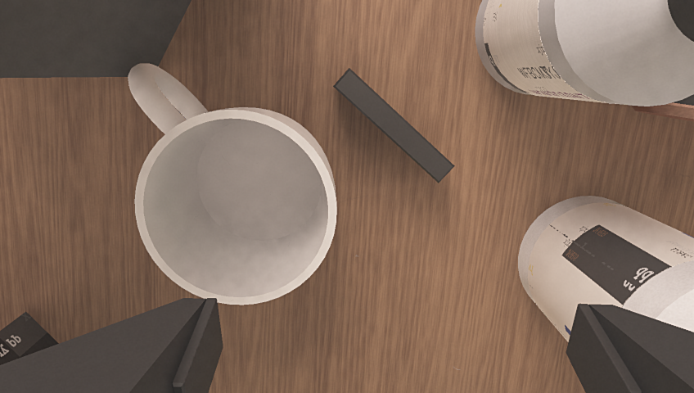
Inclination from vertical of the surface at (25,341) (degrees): 0 deg
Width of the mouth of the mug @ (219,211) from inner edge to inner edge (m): 0.07 metres
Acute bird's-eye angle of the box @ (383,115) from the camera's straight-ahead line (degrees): 45 deg
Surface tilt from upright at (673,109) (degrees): 29 deg
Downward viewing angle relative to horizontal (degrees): 77 deg
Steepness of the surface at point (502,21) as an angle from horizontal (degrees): 90 deg
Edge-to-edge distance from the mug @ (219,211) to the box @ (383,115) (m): 0.02 metres
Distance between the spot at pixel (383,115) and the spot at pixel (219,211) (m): 0.10 metres
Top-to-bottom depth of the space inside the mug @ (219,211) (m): 0.06 metres
